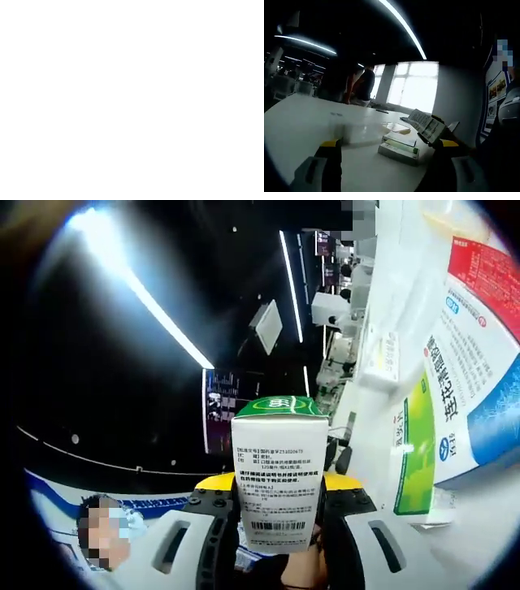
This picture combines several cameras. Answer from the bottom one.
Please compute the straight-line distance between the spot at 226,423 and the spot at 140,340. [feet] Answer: 5.3 ft
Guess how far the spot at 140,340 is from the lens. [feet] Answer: 4.9 ft
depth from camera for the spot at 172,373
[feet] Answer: 6.8 ft
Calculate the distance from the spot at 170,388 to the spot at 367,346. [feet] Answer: 8.1 ft
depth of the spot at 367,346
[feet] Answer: 0.9 ft
